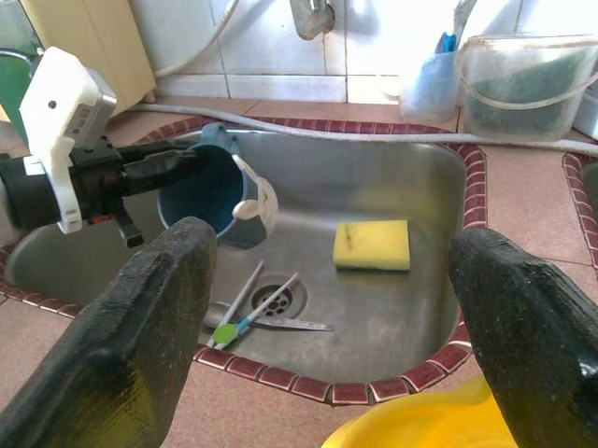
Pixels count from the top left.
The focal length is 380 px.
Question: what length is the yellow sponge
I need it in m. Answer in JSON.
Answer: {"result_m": 0.093}

